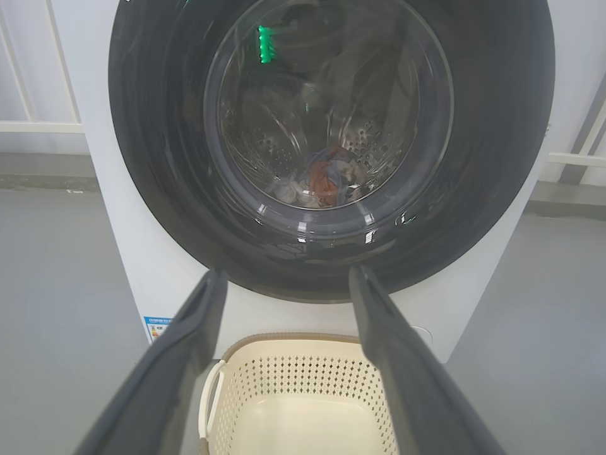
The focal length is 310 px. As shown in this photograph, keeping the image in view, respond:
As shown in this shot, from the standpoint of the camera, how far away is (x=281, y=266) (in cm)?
43.1

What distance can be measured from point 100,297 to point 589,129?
182.1cm

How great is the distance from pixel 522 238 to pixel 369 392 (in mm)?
929

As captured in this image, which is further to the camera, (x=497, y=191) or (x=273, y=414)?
(x=273, y=414)

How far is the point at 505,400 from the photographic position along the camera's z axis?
0.57 metres

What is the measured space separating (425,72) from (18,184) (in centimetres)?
125.5

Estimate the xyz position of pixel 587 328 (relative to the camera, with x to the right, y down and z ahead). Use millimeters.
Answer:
(698, 248, 741)

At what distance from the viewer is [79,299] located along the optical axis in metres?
0.69

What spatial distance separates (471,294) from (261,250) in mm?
357

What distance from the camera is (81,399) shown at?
0.52m

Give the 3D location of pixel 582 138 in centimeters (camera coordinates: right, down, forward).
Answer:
(116.3, -37.2, 124.3)

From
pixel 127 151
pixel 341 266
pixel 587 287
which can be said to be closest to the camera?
pixel 127 151

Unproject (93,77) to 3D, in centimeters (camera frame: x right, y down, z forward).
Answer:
(-23.0, -16.5, 32.1)

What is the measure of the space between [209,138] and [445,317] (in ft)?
1.58

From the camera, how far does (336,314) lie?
1.726 ft

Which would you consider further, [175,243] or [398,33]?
[175,243]

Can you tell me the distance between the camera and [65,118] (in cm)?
102.3

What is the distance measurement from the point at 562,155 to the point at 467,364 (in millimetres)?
1138

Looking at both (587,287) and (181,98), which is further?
(587,287)

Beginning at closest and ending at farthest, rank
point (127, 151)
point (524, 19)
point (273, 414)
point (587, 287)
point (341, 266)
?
1. point (524, 19)
2. point (127, 151)
3. point (341, 266)
4. point (273, 414)
5. point (587, 287)

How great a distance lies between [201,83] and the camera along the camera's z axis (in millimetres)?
342

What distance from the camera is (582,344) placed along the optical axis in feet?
2.29

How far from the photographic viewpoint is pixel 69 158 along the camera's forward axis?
1074 mm
